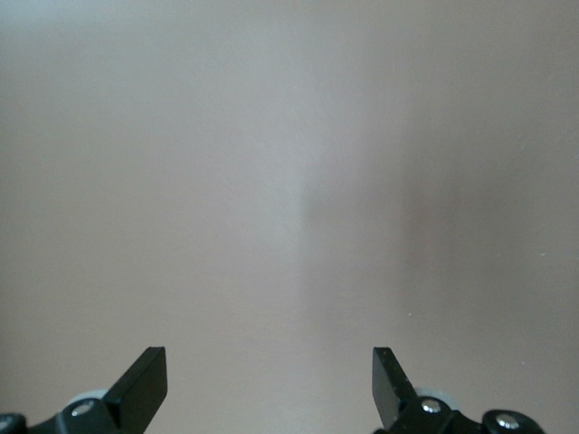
### Please tell me the depth of the spot at (372, 136) as seen from the camera.
(A) 31 cm
(B) 137 cm
(C) 65 cm
(D) 289 cm
(A) 31 cm

### Quick one: depth of the spot at (424, 206)?
(A) 31 cm
(B) 17 cm
(A) 31 cm

### What distance is the spot at (545, 368) from the camera at?
(A) 31 cm
(B) 18 cm
(A) 31 cm

### Measure how far the spot at (355, 228) and the spot at (293, 155) are from each other.
(A) 15 cm
(B) 5 cm
(C) 9 cm
(C) 9 cm

